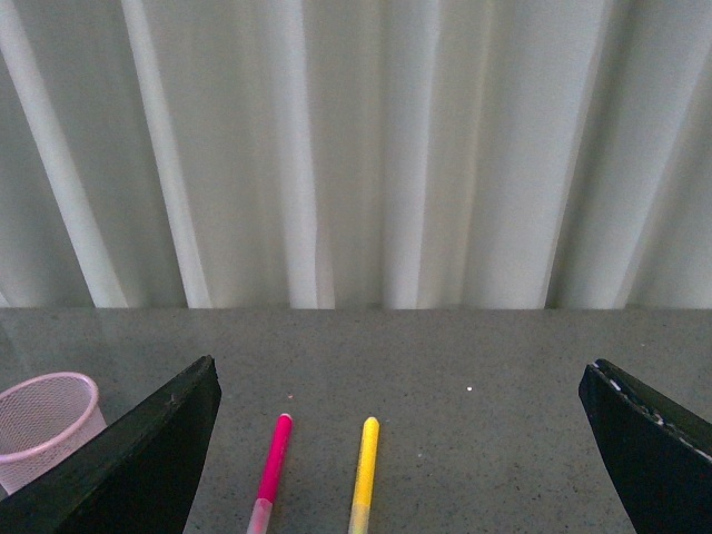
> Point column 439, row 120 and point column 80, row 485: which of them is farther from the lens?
point column 439, row 120
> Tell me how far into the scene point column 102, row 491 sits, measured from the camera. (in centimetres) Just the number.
6.3
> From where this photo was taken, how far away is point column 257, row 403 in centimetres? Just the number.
48.3
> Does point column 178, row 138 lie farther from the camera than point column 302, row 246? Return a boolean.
False
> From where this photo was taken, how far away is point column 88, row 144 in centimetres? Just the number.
54.5
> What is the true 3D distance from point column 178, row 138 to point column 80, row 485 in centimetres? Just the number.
52.0
